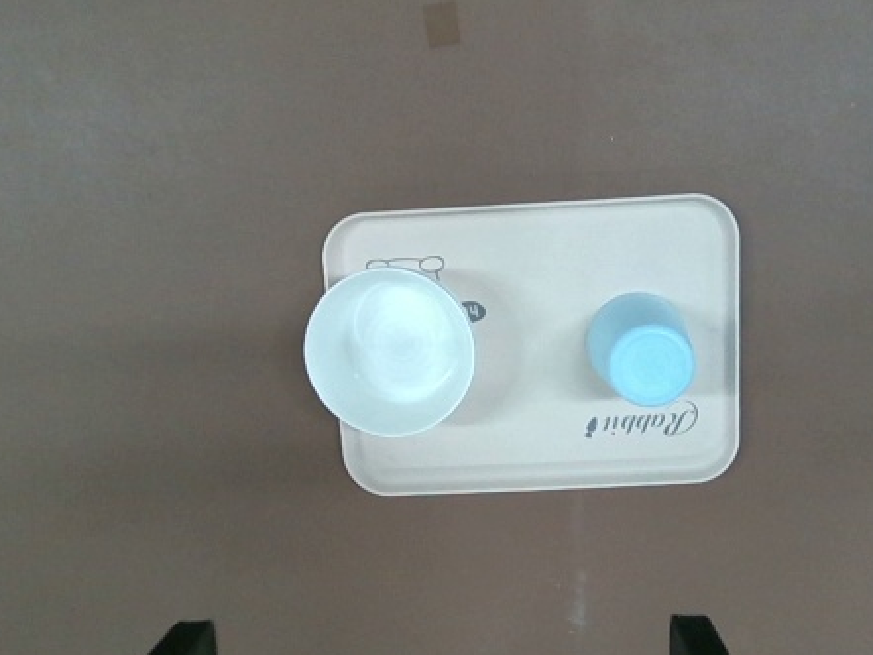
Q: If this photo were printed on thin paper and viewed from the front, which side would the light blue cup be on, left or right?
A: Right.
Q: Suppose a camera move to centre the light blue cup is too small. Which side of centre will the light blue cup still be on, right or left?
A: Right.
